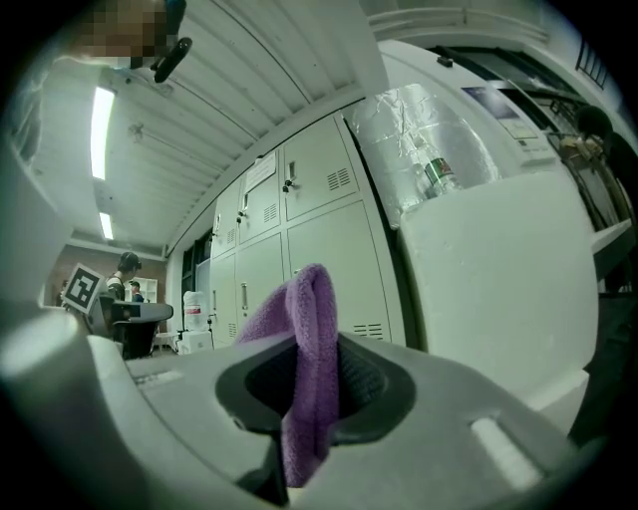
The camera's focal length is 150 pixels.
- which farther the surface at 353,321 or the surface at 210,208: the surface at 210,208
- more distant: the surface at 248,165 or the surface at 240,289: the surface at 248,165
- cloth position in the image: 299,299
